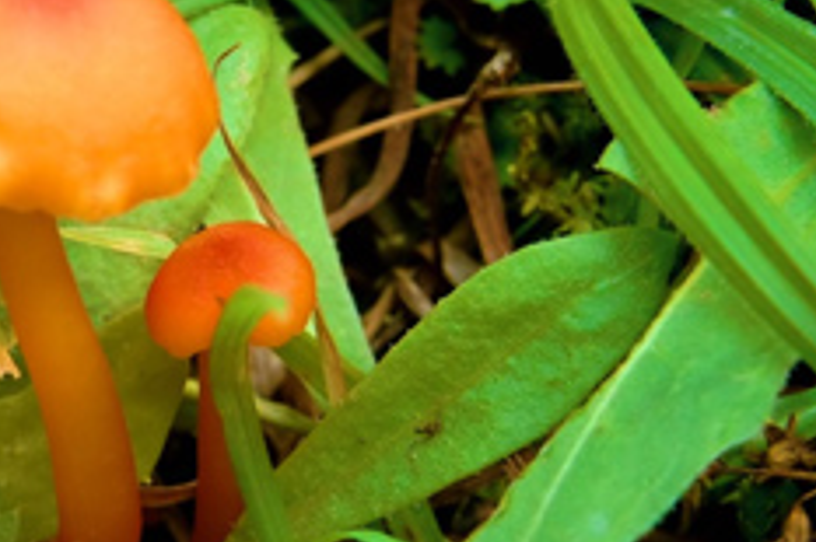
Comparing how far the orange mushroom @ [33, 152] and the brown twig @ [502, 92] are from the camera, the farther is the brown twig.
